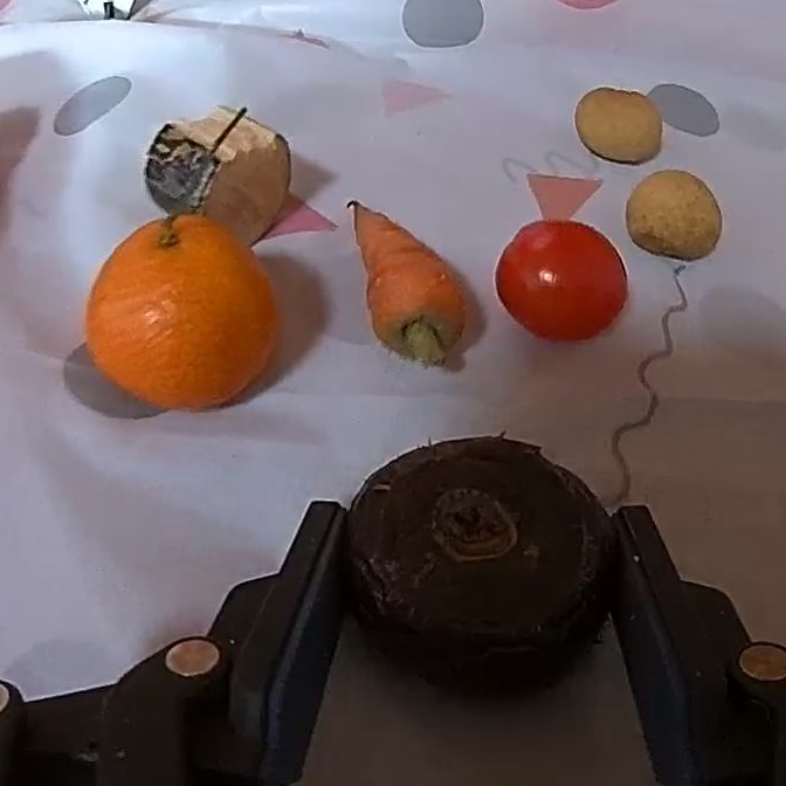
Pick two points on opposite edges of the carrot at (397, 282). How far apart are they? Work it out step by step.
True span ≈ 1.9 cm
Endpoints: (366, 288), (453, 273)
Span in the image = sqrt((453 - 366)^2 + (288 - 273)^2) = 88 px
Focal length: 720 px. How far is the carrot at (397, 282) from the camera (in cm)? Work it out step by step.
Depth = focal length * true span / span in the image = 720 * 1.9 / 88 = 15.5 cm
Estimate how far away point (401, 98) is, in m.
0.244
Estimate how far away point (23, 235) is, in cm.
16.9
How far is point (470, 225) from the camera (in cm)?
20.1
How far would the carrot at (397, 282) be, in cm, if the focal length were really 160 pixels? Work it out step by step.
Depth = focal length * true span / span in the image = 160 * 1.9 / 88 = 3.5 cm
